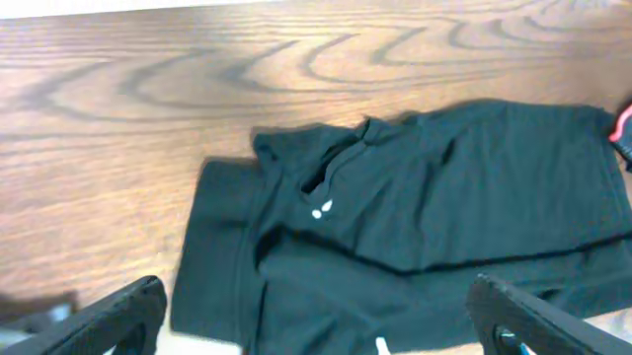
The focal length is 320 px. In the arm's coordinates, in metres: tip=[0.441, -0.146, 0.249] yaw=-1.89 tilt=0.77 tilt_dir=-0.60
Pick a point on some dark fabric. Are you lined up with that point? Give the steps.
Dark fabric: at (387, 208)
Going straight down, the gripper lands at: (253, 274)
Gap right in the picture ~ 0.152 m
Gap up in the picture ~ 0.076 m
Picture right, in the arm's axes = (cos(yaw), sin(yaw)) = (cos(-1.89), sin(-1.89)) = (-0.314, -0.949)
Picture up, in the arm's axes = (-sin(yaw), cos(yaw)) = (0.949, -0.314)
Move = gap right * picture right + gap up * picture up = 0.152 * (-0.314, -0.949) + 0.076 * (0.949, -0.314) = (0.024, -0.168) m
New position = tip + move = (0.441, -0.146) + (0.024, -0.168) = (0.465, -0.314) m
Distance to move = sqrt(0.024**2 + (-0.168)**2) = 0.170 m
Lined up (within 0.02 m)? 0.170 >= 0.02, so no
